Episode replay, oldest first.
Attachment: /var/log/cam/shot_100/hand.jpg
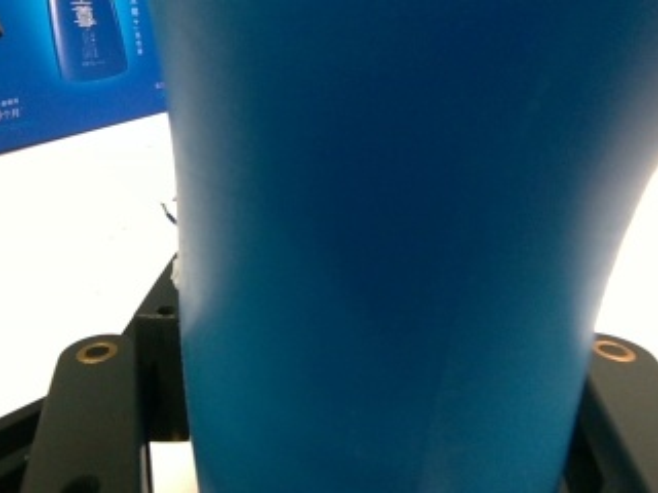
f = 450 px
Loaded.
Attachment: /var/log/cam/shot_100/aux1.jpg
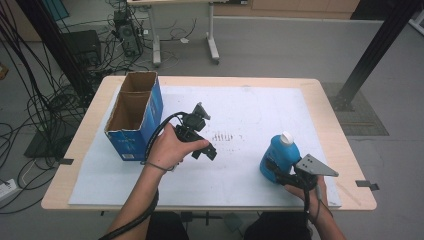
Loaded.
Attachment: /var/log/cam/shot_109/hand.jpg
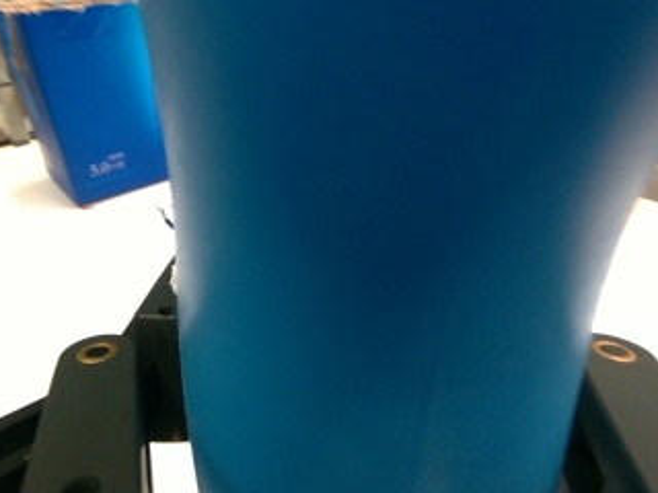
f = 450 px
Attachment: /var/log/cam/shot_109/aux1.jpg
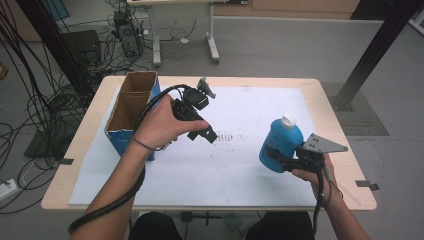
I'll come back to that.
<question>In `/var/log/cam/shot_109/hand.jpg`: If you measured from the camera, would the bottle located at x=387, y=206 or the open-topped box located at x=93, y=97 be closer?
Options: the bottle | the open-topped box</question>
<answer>the bottle</answer>
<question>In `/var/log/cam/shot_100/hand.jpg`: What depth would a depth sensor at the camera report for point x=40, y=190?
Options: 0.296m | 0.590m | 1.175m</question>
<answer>0.296m</answer>
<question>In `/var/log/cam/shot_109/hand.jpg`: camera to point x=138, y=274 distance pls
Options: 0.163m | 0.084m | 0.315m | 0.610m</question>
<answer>0.315m</answer>
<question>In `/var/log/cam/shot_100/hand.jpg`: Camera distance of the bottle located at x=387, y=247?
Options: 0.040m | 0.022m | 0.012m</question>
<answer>0.040m</answer>
